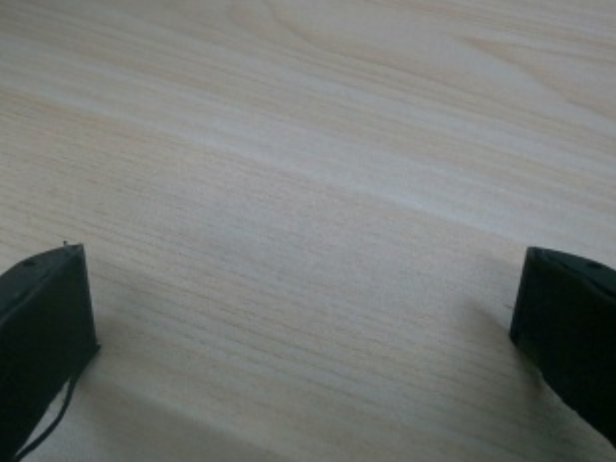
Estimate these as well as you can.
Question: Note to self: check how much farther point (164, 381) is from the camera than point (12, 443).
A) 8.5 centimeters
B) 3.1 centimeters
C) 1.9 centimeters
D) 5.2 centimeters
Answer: B

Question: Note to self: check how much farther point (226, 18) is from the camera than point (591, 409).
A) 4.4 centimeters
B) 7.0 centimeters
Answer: B

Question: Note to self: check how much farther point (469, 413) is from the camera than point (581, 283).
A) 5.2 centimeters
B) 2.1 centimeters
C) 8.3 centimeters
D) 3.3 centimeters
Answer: B

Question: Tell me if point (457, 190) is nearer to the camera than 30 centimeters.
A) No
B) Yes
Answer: B

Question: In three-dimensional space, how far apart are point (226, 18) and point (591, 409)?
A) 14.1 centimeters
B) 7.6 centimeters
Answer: A

